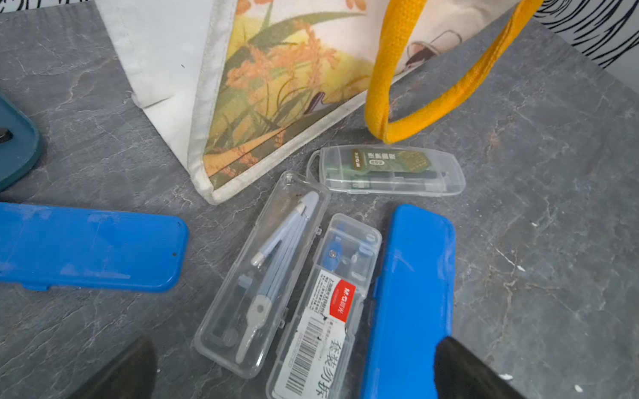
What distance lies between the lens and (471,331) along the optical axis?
22.5 centimetres

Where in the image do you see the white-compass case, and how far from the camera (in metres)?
(262,275), 0.205 metres

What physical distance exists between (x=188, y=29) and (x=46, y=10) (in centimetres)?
27.0

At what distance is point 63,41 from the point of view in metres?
0.29

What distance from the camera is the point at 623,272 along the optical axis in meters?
0.27

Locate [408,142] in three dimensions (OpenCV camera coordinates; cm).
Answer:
(9.0, -5.6, 30.0)

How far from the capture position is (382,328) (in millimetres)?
197

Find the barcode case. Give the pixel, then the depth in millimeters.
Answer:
(326, 318), 194 millimeters

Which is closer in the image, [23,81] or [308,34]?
[308,34]

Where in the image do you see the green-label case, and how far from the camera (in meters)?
[389, 170], 0.257 meters

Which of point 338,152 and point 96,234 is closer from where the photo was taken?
point 96,234

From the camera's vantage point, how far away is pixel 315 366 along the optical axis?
18.0cm

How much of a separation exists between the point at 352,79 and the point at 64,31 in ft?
1.13

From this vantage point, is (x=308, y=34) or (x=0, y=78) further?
(x=0, y=78)

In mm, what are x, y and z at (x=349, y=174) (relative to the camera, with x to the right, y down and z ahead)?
(25, -21, 250)

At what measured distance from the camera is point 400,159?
0.866ft

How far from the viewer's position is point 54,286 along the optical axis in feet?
0.58

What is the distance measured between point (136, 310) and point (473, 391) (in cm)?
19.9

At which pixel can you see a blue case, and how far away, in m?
[406,314], 0.205 m

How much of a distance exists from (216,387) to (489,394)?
0.16 meters

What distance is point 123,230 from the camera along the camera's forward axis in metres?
0.20
